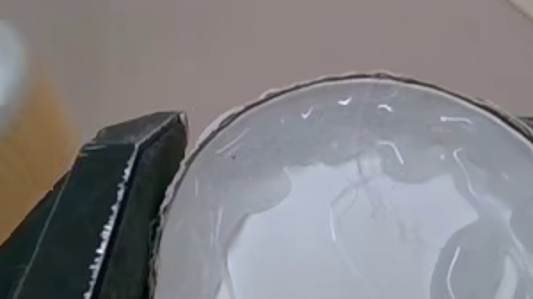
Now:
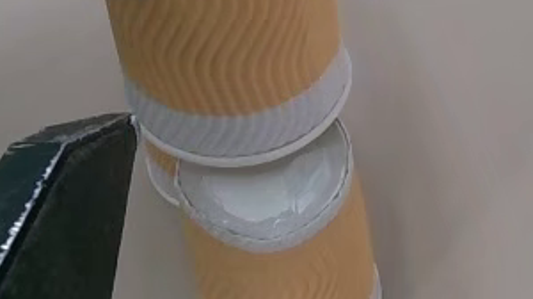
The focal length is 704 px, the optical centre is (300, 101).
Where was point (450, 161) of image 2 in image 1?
hidden
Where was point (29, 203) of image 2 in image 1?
on the gripper
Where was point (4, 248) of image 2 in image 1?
on the gripper
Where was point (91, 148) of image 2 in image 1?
on the gripper
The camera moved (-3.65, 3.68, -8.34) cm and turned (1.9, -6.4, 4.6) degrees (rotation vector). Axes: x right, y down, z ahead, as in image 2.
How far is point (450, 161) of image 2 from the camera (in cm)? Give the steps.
In image 1: hidden, so can't triangulate
Depth by eye ≈ 30.5 cm
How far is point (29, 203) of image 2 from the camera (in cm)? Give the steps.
In image 1: it moves with the camera, so can't triangulate
Depth by eye ≈ 6.7 cm
